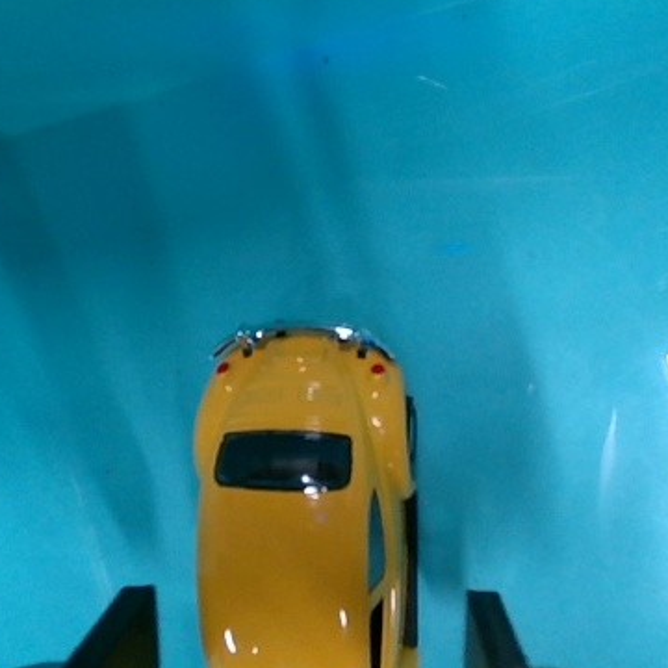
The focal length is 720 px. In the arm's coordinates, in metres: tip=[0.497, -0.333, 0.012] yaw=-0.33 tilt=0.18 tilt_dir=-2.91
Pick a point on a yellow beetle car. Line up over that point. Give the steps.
Yellow beetle car: at (307, 418)
Spot straight below the gripper: (315, 622)
Gap right in the picture: about 0.003 m
Gap up in the picture: about 0.053 m
Picture right, in the arm's axes = (cos(yaw), sin(yaw)) = (cos(-0.33), sin(-0.33)) = (0.946, -0.324)
Picture up, in the arm's axes = (-sin(yaw), cos(yaw)) = (0.324, 0.946)
Move = gap right * picture right + gap up * picture up = 0.003 * (0.946, -0.324) + 0.053 * (0.324, 0.946) = (0.020, 0.049) m
Target = tip + move = (0.497, -0.333) + (0.020, 0.049) = (0.517, -0.284) m
Length of the move = sqrt(0.020^2 + 0.049^2) = 0.053 m
Lined up before moving (within 0.02 m)? 0.053 >= 0.02, so no
